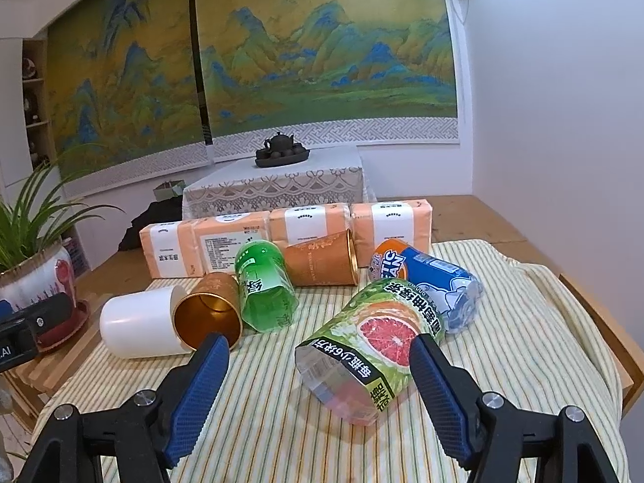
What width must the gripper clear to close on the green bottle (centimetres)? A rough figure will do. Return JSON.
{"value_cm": 6}

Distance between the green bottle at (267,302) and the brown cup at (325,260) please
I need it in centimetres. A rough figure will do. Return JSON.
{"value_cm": 10}

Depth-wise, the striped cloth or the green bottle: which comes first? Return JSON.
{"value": "striped cloth"}

